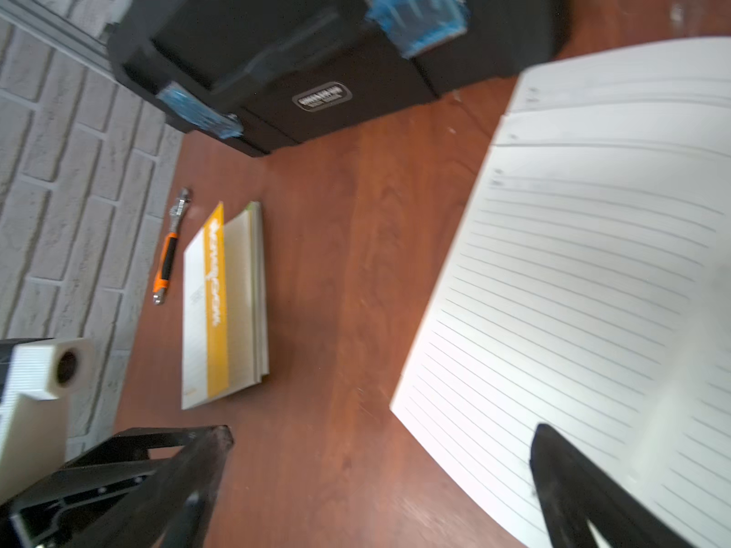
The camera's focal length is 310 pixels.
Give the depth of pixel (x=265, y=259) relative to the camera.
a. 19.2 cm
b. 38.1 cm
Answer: b. 38.1 cm
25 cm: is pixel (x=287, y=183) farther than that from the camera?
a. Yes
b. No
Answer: a. Yes
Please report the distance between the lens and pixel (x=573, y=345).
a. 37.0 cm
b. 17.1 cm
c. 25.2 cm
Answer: b. 17.1 cm
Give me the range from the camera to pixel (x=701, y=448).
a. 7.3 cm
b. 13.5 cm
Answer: b. 13.5 cm
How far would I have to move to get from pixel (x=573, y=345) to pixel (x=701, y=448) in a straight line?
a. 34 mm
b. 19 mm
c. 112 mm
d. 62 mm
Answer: d. 62 mm
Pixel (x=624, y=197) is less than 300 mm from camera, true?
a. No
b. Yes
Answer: b. Yes
